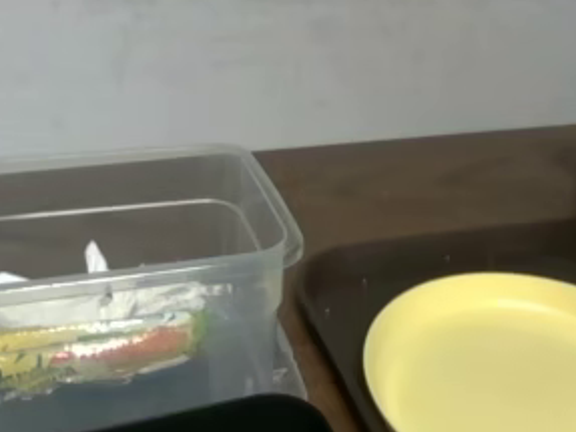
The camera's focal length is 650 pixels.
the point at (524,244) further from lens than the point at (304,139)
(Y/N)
N
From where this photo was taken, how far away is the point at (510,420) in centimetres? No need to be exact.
Approx. 32 centimeters
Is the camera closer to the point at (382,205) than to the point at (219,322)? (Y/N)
N
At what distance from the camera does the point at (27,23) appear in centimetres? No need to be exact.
Approx. 53 centimeters
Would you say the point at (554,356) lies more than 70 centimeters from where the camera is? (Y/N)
N
